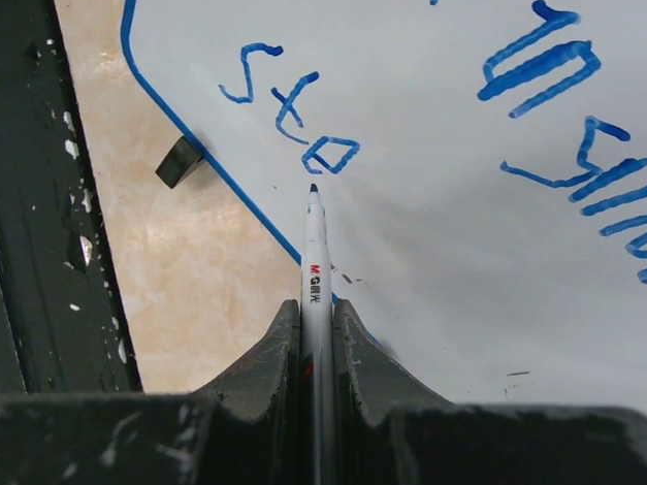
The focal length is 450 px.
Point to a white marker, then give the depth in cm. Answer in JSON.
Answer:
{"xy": [316, 256], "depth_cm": 15.1}

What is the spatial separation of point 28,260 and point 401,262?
8.90 inches

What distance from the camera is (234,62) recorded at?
19.2 cm

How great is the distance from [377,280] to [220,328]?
0.111m

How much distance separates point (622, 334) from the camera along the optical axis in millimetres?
152

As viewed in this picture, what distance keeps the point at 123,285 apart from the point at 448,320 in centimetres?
19.2

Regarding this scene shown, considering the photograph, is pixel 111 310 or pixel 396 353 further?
pixel 111 310

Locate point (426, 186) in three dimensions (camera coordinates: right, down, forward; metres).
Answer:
(0.039, -0.021, 0.169)

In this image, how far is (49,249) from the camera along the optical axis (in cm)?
27.1

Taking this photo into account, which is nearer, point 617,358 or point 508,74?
point 508,74

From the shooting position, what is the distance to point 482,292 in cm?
17.9

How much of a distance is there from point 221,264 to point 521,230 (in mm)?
174

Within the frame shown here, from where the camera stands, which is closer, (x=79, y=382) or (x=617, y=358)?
(x=617, y=358)

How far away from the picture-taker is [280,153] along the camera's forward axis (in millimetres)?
206

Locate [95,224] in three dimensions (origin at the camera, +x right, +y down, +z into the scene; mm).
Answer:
(-137, -11, 271)

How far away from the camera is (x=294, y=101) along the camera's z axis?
18.4 centimetres

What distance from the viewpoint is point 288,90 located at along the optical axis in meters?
0.183

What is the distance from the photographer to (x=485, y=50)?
0.131 meters
